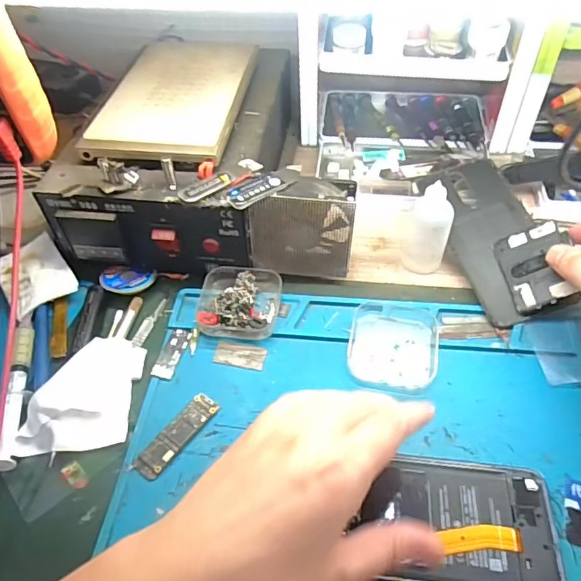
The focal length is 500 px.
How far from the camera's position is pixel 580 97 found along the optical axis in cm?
53.6

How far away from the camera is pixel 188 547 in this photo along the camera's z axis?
0.669ft

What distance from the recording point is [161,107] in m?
0.41

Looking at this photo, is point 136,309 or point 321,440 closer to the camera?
point 321,440

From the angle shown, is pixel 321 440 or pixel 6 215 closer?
pixel 321 440

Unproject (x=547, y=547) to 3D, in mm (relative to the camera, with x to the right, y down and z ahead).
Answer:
(144, 143, 277)

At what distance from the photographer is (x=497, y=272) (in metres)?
0.40

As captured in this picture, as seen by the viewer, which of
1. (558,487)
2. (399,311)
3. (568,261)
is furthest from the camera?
(399,311)

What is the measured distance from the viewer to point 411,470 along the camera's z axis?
0.31 m

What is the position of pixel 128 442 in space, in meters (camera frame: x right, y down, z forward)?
(-0.107, 0.101, 0.329)

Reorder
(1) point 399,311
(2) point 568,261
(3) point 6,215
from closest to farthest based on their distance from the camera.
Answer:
(2) point 568,261
(1) point 399,311
(3) point 6,215

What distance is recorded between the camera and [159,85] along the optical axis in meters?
0.44

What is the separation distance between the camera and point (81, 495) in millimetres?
312

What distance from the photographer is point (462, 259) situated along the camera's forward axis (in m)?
0.41

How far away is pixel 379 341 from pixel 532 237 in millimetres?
154

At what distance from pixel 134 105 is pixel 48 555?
336 mm

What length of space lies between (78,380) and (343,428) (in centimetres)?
20.6

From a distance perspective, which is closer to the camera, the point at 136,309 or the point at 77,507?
the point at 77,507

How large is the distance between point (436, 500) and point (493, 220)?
0.24 metres

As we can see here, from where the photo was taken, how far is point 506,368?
362mm

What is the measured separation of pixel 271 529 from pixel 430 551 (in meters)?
0.09

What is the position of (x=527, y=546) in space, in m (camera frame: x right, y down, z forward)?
(0.133, 0.143, 0.278)

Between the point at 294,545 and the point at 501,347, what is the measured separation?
0.769 feet
